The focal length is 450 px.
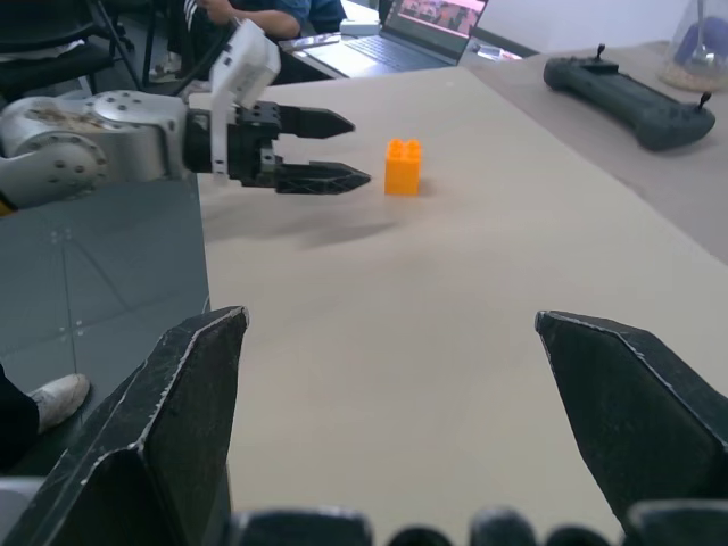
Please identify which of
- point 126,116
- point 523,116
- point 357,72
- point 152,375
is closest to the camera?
point 152,375

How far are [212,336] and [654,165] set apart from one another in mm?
518

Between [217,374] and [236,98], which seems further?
[236,98]

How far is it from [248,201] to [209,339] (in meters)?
0.34

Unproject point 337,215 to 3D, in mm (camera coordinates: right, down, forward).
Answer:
(-19, -48, 390)

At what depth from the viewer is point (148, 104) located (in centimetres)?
33.5

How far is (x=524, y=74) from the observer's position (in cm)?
65.3

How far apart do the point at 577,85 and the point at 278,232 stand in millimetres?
447

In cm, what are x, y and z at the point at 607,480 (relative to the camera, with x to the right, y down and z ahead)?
(4.3, 3.6, 7.7)

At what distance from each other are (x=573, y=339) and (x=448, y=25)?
45.60 inches

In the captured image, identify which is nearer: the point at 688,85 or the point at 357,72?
the point at 688,85

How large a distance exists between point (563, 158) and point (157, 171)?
0.39 metres

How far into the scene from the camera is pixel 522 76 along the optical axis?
64.9 centimetres

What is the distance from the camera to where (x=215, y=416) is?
0.08 metres

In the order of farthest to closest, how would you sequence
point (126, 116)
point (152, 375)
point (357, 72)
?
point (357, 72) > point (126, 116) > point (152, 375)

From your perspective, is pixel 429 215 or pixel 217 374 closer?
pixel 217 374

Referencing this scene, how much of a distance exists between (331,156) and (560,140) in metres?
0.26

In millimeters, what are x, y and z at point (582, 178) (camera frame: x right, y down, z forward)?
(219, -92, 439)

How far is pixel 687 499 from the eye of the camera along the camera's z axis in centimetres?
6.1

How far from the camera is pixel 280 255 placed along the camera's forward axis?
1.164ft

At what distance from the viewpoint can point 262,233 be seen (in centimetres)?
37.5

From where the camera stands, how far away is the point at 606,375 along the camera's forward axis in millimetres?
78

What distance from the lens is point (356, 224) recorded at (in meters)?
0.38
